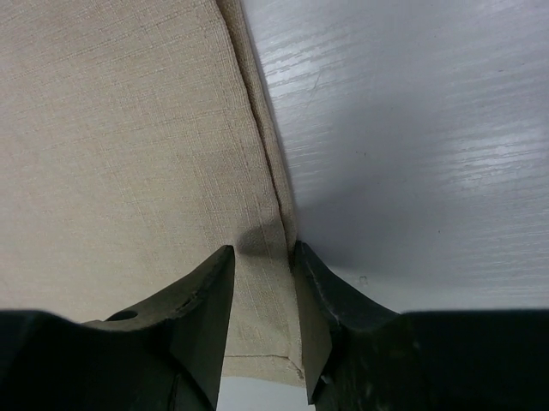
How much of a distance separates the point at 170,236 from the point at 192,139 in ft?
0.186

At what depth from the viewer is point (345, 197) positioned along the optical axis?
0.426ft

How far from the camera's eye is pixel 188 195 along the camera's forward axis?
0.157 meters

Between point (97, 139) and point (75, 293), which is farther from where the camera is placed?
point (75, 293)

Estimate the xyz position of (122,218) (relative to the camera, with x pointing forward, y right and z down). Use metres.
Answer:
(0.179, -0.082, 0.006)

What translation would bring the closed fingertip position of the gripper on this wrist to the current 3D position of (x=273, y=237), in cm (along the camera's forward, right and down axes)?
(0.0, 0.4, -0.6)

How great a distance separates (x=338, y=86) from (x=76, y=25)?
0.111 metres

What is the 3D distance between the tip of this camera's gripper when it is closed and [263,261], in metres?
0.011

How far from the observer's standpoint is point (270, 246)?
15.2cm

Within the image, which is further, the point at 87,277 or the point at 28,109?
the point at 87,277

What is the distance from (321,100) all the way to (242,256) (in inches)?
3.20

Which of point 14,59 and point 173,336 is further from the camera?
point 14,59

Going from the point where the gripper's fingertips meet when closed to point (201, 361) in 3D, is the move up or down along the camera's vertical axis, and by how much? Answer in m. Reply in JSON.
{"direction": "down", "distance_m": 0.017}

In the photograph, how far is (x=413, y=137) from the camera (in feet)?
0.366

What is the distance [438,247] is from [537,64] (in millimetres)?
65

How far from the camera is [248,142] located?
0.133 m

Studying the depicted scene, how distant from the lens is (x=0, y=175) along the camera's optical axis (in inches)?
7.90

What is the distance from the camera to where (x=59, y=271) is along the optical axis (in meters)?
0.224

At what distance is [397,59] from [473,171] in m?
0.044

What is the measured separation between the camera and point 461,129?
10.6 centimetres

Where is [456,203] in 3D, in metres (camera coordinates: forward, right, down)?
(0.116, 0.062, -0.002)

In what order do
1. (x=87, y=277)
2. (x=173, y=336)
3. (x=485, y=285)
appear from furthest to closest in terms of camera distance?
(x=87, y=277) > (x=485, y=285) > (x=173, y=336)

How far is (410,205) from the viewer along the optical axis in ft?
0.401

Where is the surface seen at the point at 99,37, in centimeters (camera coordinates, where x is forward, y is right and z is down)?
(13.6, -7.2, -6.9)

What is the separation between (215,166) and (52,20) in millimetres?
91

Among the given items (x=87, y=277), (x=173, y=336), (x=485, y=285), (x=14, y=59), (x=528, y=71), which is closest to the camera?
(x=173, y=336)

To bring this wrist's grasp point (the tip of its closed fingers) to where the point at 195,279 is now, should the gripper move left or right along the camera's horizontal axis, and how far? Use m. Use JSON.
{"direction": "left", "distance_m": 0.019}
